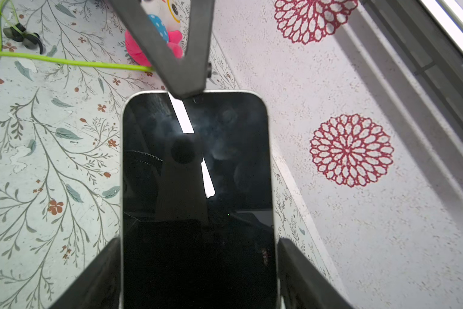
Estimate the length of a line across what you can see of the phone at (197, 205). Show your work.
True size ~ 6.8 cm
Edge pixels: (121, 206), (272, 205)
Apparent size = sqrt((272 - 121)**2 + (206 - 205)**2) = 151 px
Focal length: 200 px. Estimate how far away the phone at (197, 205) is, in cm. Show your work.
Distance from the camera = focal length * true size / apparent size = 200 * 6.8 / 151 = 9.0 cm
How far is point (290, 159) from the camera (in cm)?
60.9
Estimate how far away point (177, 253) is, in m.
0.087
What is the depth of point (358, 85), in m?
0.481
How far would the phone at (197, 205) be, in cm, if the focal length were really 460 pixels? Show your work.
Distance from the camera = focal length * true size / apparent size = 460 * 6.8 / 151 = 20.7 cm
